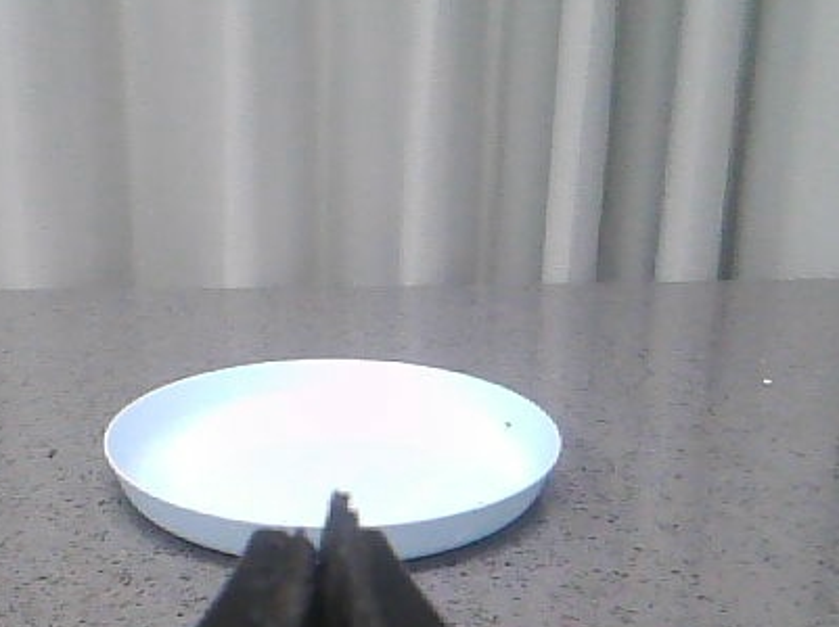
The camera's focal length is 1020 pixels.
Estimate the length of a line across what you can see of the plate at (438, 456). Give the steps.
Physical span ≈ 17.7 cm
Opposite edges: (105, 451), (554, 462)
Span in pixels = √((554 - 105)² + (462 - 451)²) = 449 px
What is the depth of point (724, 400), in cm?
51.8
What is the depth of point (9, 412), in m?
0.506
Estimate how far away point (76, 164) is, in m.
0.739
